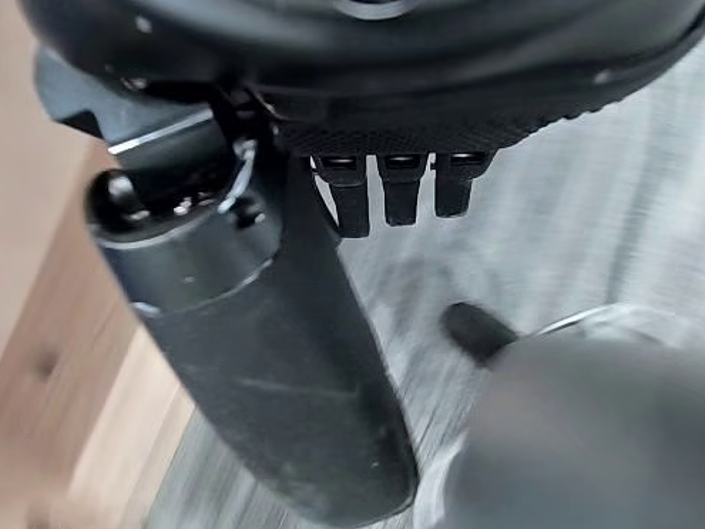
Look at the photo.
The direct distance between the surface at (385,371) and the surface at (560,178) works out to 537 millimetres.
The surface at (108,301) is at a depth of 620 millimetres.
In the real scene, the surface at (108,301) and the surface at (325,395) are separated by 648 millimetres, point to point.
